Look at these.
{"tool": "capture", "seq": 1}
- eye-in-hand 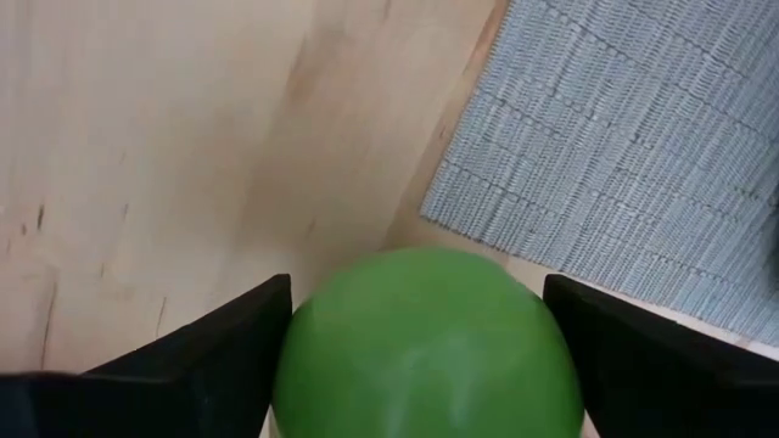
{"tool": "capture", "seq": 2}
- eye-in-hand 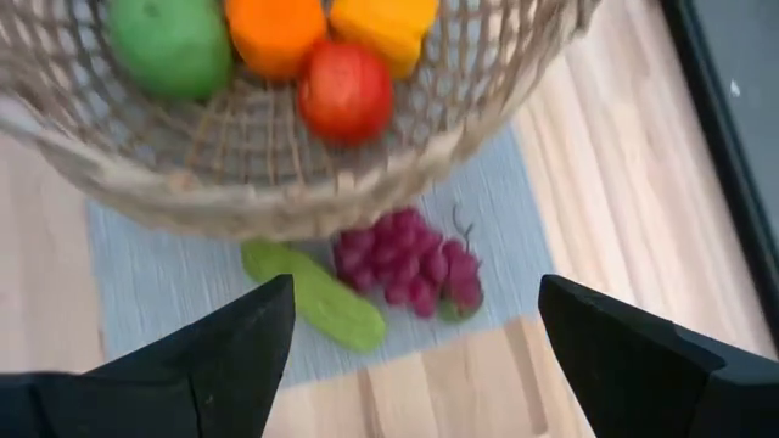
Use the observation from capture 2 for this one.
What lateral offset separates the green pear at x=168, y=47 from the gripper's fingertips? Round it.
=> Left: 15cm
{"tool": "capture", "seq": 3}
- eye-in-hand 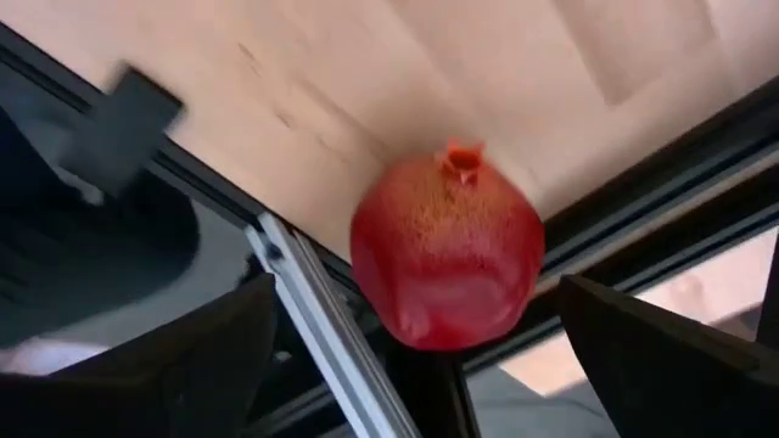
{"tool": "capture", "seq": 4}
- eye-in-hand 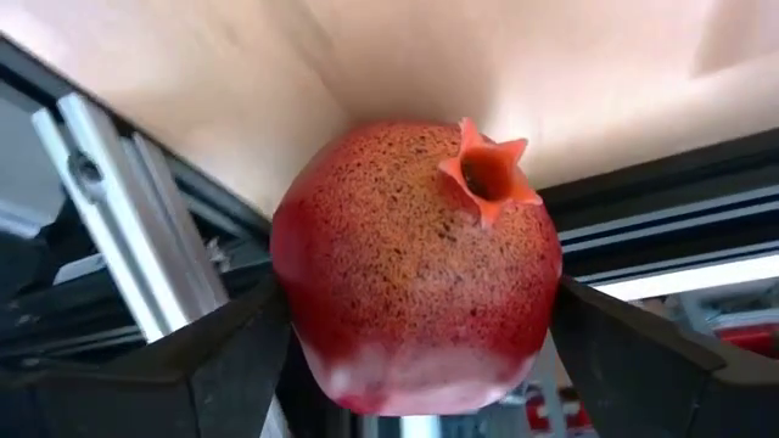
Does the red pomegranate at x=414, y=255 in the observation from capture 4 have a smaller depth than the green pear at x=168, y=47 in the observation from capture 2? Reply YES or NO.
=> YES
